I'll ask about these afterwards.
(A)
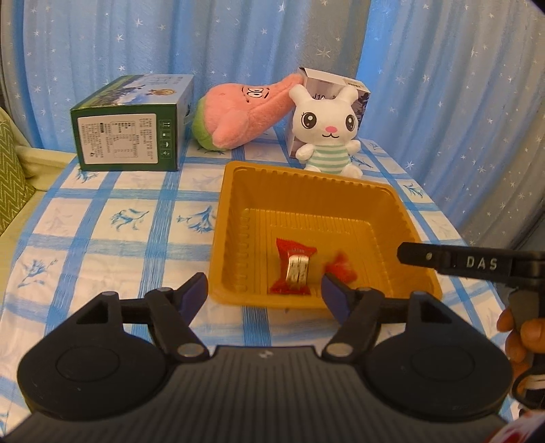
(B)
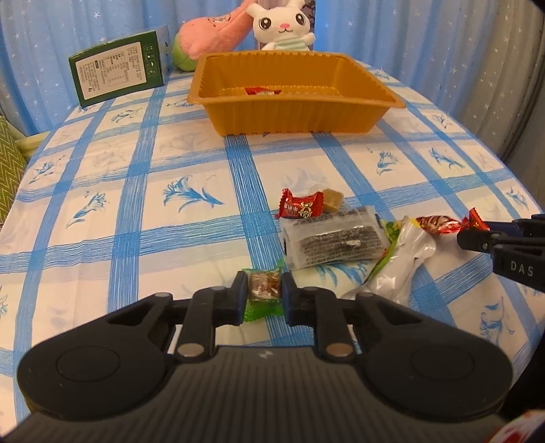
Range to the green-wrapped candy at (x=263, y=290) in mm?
138
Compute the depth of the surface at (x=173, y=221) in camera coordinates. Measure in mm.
225
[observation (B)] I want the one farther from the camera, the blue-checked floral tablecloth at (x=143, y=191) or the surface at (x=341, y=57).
surface at (x=341, y=57)
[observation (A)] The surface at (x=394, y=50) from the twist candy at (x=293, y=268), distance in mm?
693
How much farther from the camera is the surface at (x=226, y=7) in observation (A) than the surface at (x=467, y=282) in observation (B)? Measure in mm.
331
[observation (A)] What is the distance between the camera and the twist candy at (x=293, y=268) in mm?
285
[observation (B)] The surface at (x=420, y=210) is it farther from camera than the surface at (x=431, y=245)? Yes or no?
yes
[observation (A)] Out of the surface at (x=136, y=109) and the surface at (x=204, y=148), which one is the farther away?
surface at (x=204, y=148)
